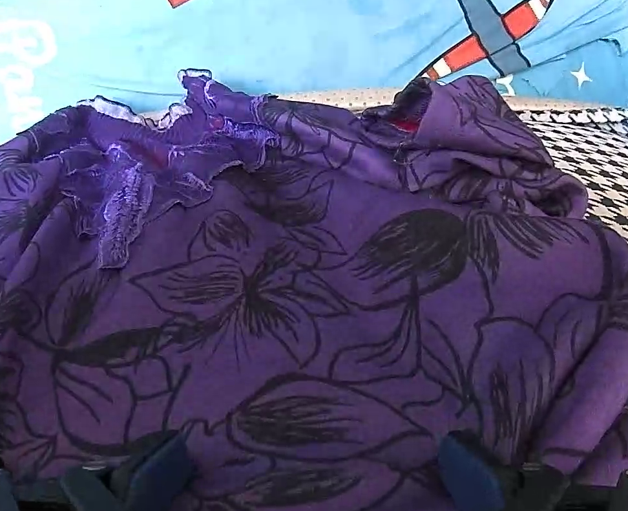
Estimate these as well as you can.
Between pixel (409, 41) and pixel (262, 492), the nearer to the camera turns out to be pixel (262, 492).
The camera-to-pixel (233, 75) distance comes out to 0.435 m.
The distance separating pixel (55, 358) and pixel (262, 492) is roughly 0.122 m.
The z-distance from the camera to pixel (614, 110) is 0.452 m.
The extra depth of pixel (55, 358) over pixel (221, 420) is 0.034 m.
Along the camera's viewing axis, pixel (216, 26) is 0.417 m out.
